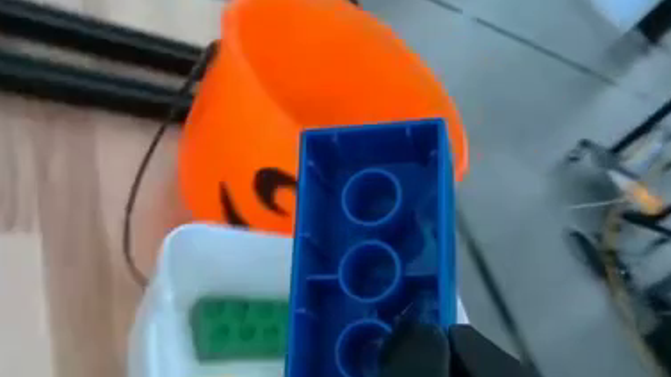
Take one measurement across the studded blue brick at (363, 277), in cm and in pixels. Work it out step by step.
Real span ≈ 3.3 cm
Opposite edges: (293, 273), (455, 283)
Span in the image = √((455 - 293)² + (283 - 273)²) = 162 px
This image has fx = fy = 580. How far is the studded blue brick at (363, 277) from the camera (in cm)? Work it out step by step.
Distance from the camera = focal length · real span / span in the image = 580 · 3.3 / 162 = 11.8 cm
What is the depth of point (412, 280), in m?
0.11
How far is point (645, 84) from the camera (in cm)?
509.4
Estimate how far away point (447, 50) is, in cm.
317.9
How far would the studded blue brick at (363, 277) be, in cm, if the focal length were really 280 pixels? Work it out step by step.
Distance from the camera = focal length · real span / span in the image = 280 · 3.3 / 162 = 5.7 cm
